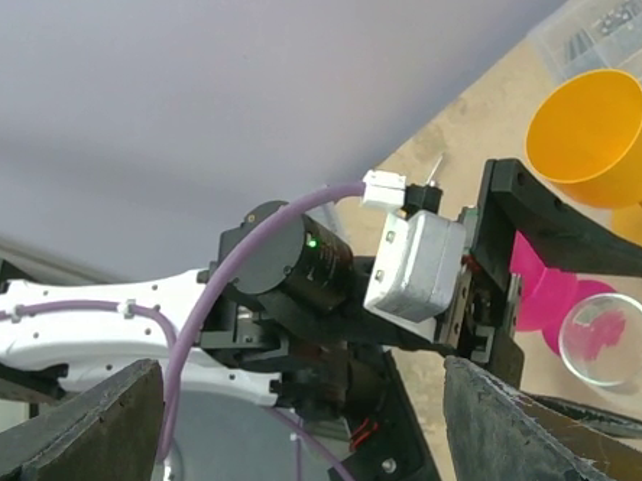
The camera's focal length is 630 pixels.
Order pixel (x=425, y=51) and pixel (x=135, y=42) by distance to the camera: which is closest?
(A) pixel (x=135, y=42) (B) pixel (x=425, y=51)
(A) pixel (x=135, y=42)
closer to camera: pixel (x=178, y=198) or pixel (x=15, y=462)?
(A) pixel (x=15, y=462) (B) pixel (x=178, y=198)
(A) pixel (x=15, y=462)
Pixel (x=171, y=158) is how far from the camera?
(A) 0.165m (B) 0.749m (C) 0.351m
(B) 0.749m
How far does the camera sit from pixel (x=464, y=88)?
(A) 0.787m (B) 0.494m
(A) 0.787m
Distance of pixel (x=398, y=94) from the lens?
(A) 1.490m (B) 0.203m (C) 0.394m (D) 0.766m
(D) 0.766m
